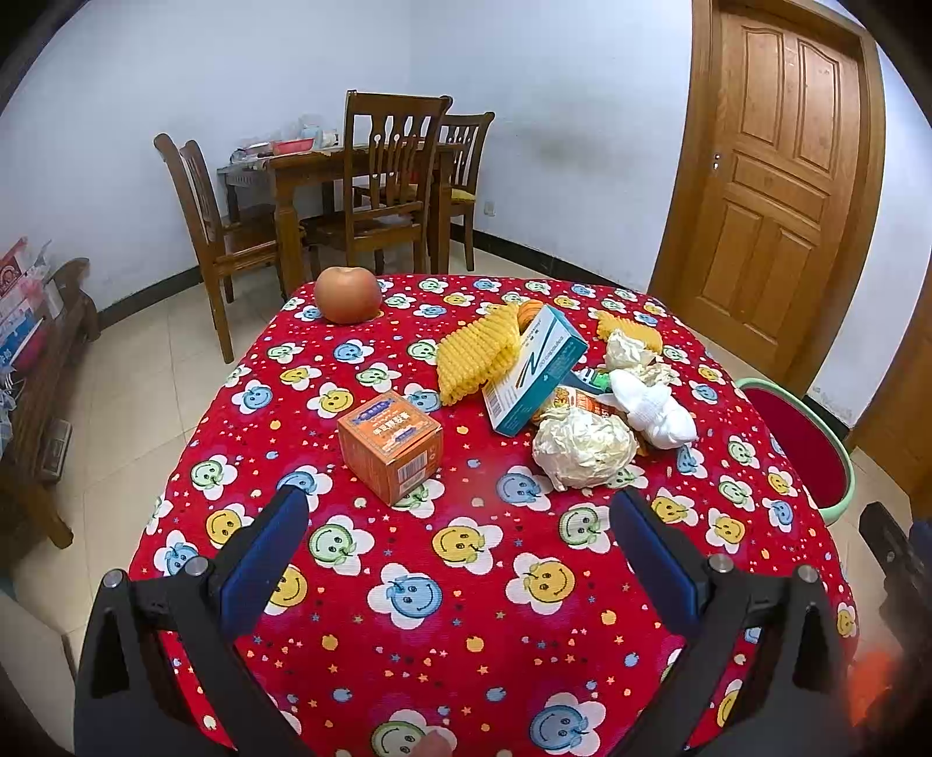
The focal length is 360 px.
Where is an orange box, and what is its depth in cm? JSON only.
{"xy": [389, 446], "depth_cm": 19.2}
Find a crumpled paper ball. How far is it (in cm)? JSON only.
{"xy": [583, 446], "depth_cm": 19.9}
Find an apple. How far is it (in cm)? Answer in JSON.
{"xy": [348, 294], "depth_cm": 35.9}
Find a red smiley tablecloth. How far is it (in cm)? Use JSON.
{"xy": [466, 583], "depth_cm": 17.2}
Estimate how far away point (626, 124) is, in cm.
123.4
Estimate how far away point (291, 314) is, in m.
0.40
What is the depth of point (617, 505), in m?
0.10
